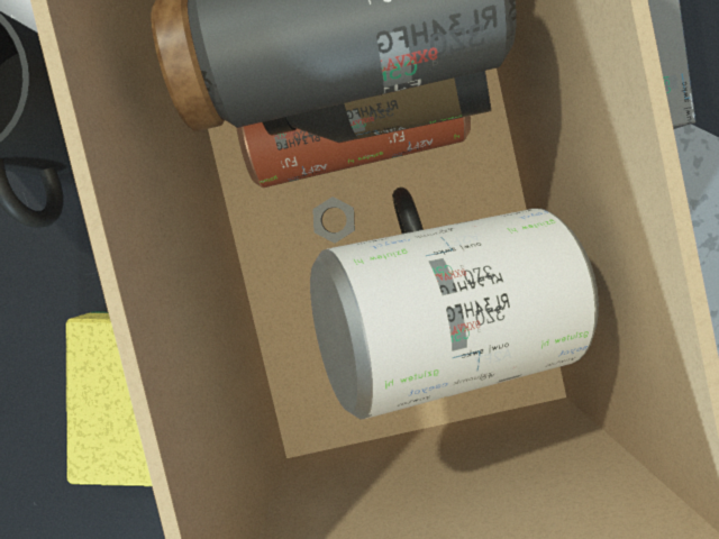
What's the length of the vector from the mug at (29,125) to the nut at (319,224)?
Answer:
172 mm
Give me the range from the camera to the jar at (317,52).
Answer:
274 mm
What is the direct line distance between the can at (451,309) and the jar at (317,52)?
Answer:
114 mm
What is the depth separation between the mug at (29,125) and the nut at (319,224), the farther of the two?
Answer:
77 mm
